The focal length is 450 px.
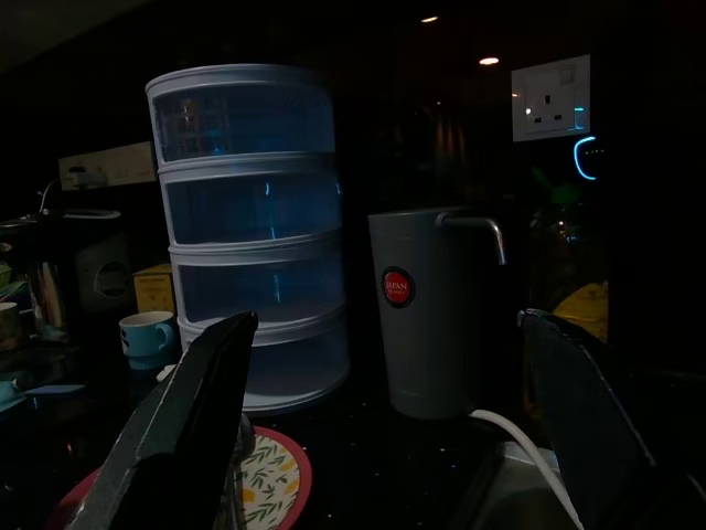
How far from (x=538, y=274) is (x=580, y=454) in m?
0.444

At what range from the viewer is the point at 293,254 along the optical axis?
0.574 metres

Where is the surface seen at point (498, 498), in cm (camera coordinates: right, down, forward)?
(13.4, 23.9, 42.1)

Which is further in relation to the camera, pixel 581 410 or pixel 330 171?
pixel 330 171

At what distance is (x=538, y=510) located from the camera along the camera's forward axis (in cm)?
40.4

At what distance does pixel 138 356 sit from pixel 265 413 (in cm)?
32.4

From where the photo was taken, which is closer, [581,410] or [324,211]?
[581,410]

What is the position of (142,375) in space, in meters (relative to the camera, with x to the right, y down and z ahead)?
(-0.366, 0.220, 0.759)

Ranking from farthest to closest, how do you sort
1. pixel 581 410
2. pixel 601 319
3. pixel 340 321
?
1. pixel 340 321
2. pixel 601 319
3. pixel 581 410

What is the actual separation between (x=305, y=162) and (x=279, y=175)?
0.122ft

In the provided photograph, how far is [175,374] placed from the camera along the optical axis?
0.077m

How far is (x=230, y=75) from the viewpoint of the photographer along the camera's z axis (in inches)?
20.86

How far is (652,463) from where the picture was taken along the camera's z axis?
0.208 feet

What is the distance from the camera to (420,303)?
50.6cm

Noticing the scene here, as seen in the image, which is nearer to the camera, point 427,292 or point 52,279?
point 427,292

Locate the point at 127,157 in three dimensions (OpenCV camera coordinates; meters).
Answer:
(-0.532, -0.209, 1.037)

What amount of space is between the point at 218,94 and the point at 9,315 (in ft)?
2.158

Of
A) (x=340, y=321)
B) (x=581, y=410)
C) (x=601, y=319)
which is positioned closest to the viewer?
(x=581, y=410)

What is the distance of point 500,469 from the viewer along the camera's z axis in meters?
0.454

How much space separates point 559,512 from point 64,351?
0.794 metres

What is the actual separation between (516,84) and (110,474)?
59.2cm

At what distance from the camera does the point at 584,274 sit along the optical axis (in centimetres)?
47.0

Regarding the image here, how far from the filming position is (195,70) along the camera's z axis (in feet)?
1.754
